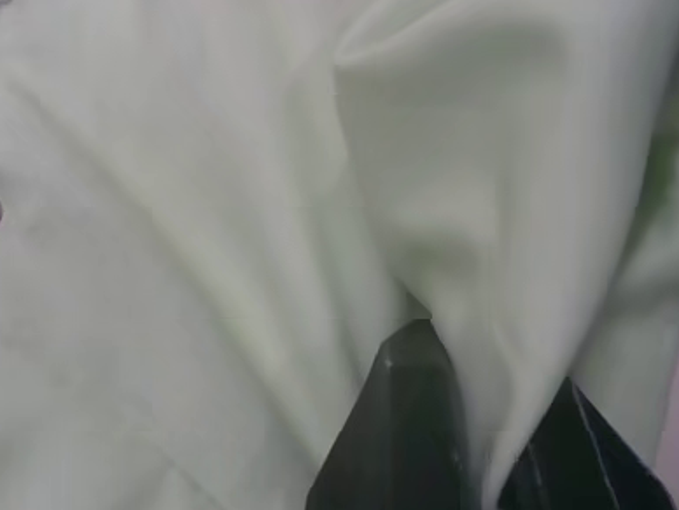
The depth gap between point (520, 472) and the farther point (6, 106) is 4.0 cm.
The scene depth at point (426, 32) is 9.0 cm.
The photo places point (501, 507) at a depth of 6.5 cm.
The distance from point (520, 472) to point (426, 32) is 5.6 cm.
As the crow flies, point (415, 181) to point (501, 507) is 4.4 cm.
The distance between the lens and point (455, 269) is 8.4 cm.
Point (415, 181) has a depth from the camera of 9.2 cm.
